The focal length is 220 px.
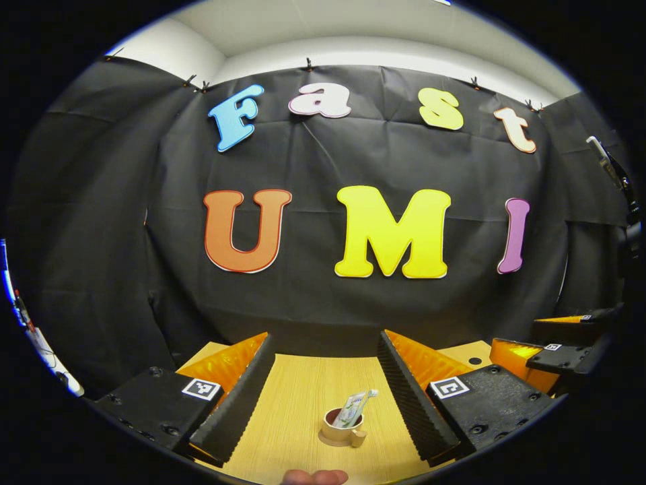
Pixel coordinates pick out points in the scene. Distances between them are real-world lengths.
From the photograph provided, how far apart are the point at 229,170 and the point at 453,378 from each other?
2.532ft

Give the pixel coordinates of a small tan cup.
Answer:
[340,434]

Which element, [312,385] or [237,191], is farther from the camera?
[237,191]

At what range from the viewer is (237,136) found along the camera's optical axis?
0.635 m

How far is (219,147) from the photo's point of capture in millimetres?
636

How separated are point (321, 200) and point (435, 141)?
1.468 ft

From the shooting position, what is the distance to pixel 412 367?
0.090m

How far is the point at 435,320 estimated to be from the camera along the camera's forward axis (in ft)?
1.970

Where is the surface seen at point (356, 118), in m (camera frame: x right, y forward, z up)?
(0.109, 0.622, 0.487)

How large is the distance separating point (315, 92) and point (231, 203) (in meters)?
0.566

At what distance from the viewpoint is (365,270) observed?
0.610 meters

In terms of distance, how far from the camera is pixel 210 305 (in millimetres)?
623

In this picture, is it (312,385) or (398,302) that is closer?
(312,385)

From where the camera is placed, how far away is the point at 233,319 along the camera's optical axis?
0.621 m

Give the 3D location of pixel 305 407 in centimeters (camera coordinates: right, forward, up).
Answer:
(-5.0, 37.9, -45.5)

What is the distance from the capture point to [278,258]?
627 mm

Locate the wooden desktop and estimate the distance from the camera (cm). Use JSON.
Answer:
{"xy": [298, 405], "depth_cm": 38.6}

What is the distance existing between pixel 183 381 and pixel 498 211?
2.637 feet

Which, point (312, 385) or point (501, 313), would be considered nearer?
point (312, 385)
